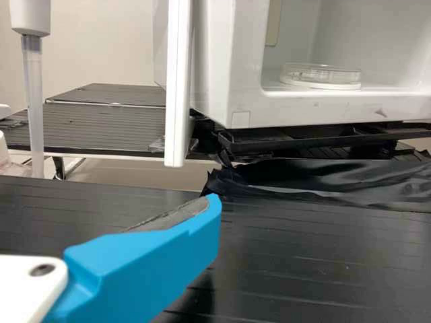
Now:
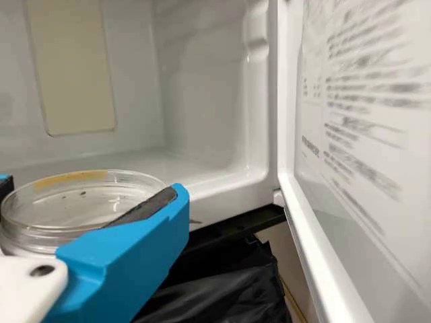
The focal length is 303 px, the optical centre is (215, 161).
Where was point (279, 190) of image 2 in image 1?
out of view
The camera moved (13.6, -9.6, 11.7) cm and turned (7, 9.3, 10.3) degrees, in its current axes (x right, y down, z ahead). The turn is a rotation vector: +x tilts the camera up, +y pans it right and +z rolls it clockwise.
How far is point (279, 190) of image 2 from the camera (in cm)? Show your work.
In image 1: out of view, so can't triangulate
Depth by eye ~ 35.5 cm
